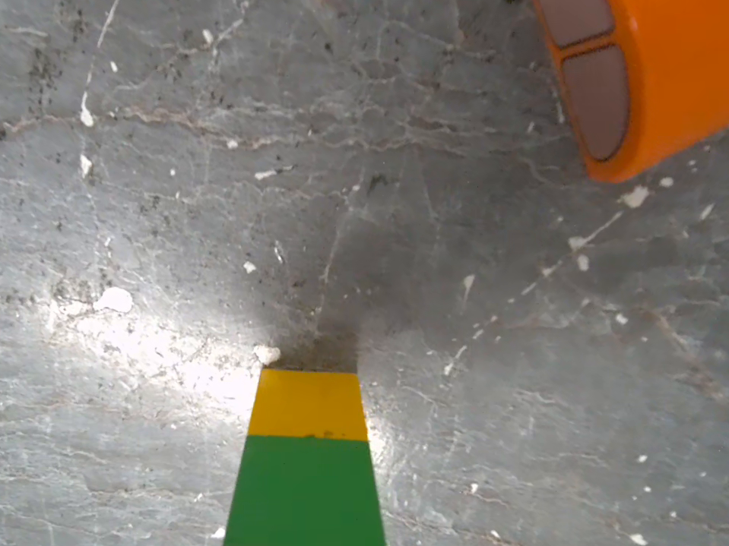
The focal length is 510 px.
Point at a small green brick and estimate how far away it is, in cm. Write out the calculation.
Pixel: (304, 505)
Endpoints: (233, 495), (379, 503)
Size in the image = √((379 - 233)² + (503 - 495)²) = 146 px
Physical size ≈ 3.2 cm
Depth = focal length · physical size / size in the image = 510 · 3.2 / 146 = 11.2 cm
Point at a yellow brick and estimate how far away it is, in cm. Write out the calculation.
Pixel: (304, 403)
Endpoints: (254, 402), (361, 407)
Size in the image = √((361 - 254)² + (407 - 402)²) = 107 px
Physical size ≈ 3.1 cm
Depth = focal length · physical size / size in the image = 510 · 3.1 / 107 = 14.8 cm
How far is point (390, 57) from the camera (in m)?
0.134
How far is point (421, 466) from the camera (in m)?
0.177
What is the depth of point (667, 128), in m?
0.108
